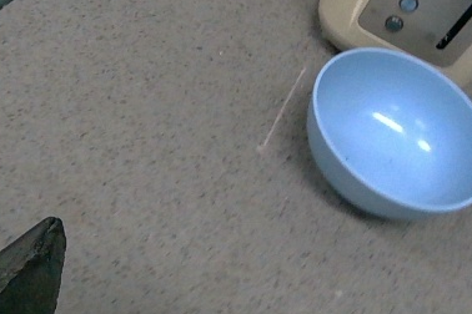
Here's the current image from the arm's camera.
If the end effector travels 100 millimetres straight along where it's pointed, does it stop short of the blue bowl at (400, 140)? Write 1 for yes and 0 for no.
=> 1
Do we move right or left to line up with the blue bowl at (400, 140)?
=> right
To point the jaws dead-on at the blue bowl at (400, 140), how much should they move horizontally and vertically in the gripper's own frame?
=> right: 134 millimetres, down: 123 millimetres
